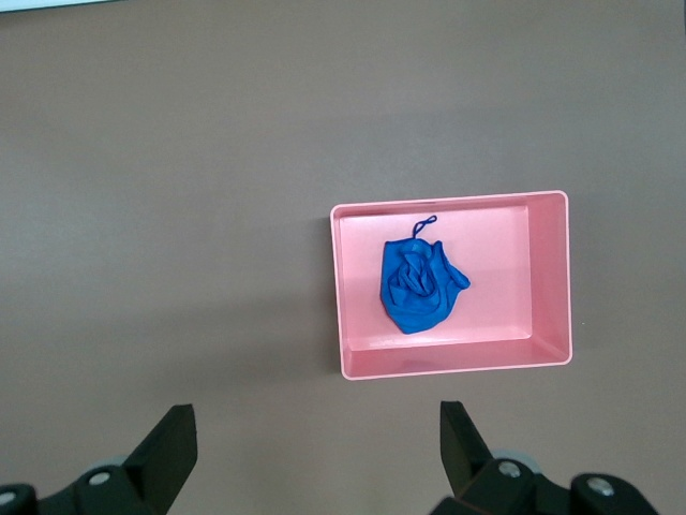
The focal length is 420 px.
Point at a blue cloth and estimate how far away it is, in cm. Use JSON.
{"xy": [422, 284], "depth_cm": 62.4}
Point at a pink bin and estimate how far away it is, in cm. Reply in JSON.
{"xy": [508, 240], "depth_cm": 65.5}
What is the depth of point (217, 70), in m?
0.64
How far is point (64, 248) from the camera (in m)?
0.66
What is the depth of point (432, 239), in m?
0.66
